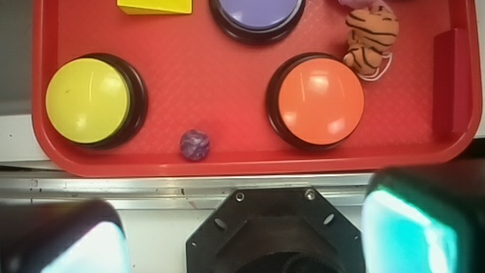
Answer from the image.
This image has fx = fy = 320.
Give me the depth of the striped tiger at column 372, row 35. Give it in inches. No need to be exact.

10 inches.

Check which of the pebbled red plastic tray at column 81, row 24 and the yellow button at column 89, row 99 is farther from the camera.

The pebbled red plastic tray.

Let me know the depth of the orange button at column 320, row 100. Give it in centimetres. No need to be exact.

26 centimetres.

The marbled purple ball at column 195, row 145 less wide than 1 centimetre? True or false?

False.

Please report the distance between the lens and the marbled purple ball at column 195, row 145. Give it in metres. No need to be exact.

0.26 metres.

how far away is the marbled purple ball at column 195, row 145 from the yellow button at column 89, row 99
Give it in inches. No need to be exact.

4 inches.

